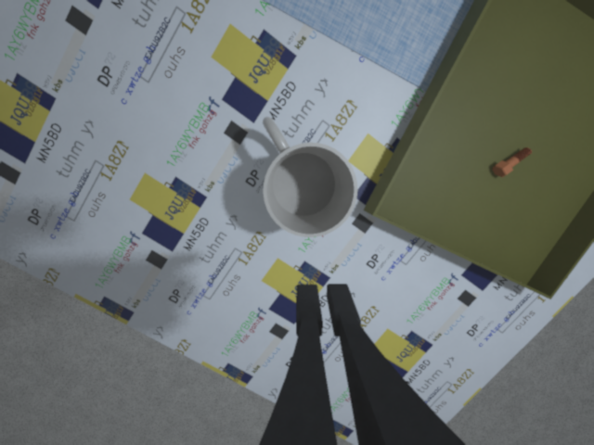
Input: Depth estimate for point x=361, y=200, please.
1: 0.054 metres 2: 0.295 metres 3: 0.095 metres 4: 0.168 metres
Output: 2
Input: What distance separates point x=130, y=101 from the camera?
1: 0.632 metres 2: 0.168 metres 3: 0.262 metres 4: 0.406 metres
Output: 3
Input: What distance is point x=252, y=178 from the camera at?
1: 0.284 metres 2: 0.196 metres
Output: 1
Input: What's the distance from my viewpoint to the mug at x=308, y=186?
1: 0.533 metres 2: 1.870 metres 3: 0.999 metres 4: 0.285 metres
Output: 4
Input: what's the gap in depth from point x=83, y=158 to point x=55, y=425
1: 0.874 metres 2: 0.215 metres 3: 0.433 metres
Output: 1
